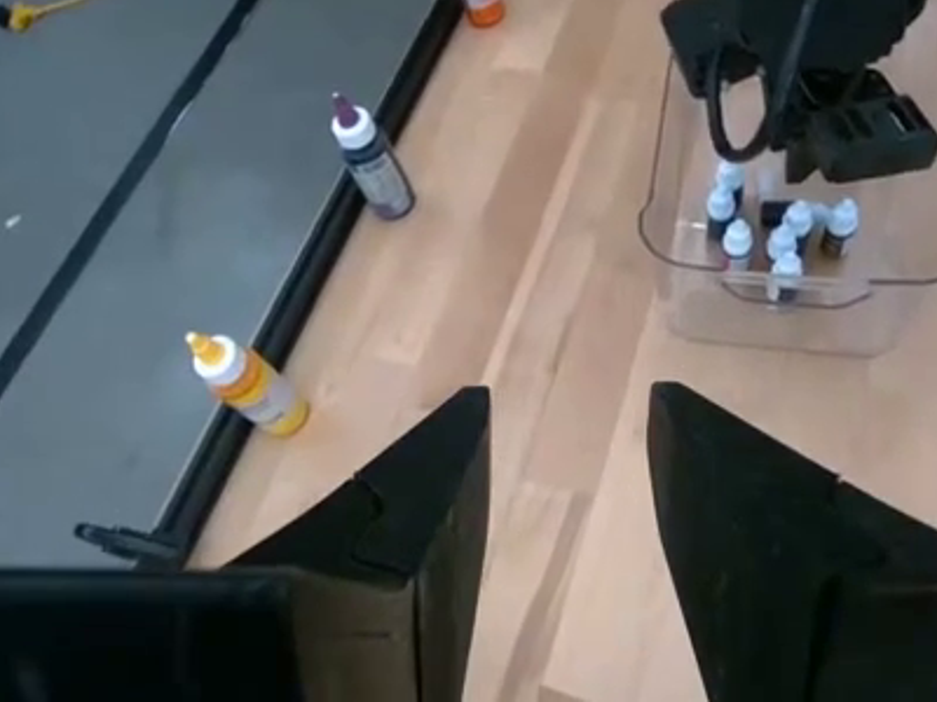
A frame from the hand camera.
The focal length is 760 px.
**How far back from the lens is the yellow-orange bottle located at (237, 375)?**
Roughly 44.8 centimeters.

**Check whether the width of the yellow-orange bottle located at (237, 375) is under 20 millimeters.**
No.

